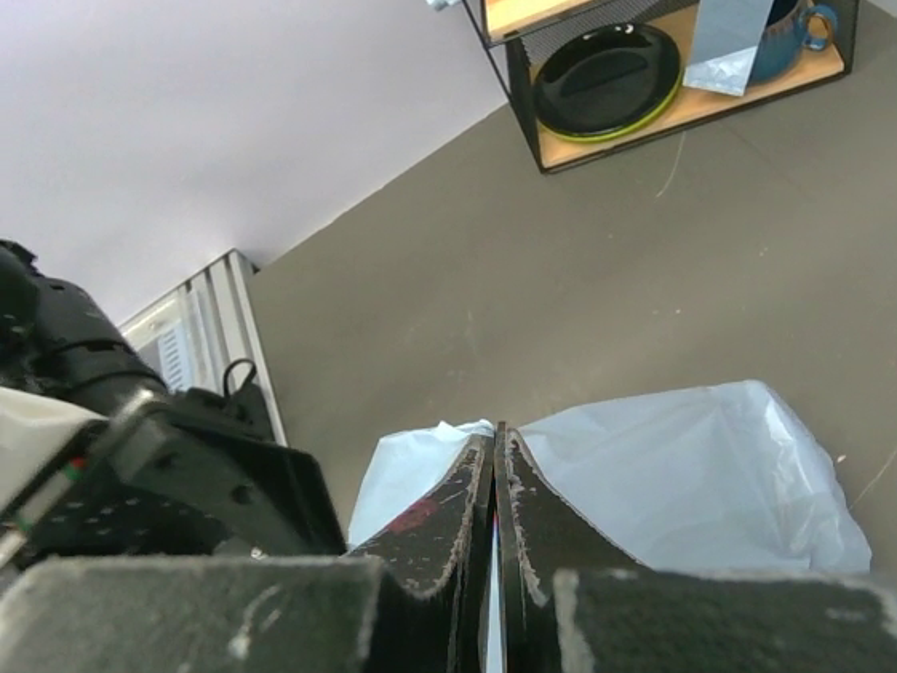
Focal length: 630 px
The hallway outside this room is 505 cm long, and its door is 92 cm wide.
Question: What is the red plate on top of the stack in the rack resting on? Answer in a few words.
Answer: The top plate is black, not red; it rests on a yellow-green one.

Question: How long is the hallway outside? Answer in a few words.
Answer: 505 cm

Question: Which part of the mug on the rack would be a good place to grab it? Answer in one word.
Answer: Handle

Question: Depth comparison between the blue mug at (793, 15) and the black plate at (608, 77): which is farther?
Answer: The black plate

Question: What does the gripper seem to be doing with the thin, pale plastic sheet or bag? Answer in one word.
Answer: Gripping

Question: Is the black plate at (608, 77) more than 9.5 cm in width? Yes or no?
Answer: Yes

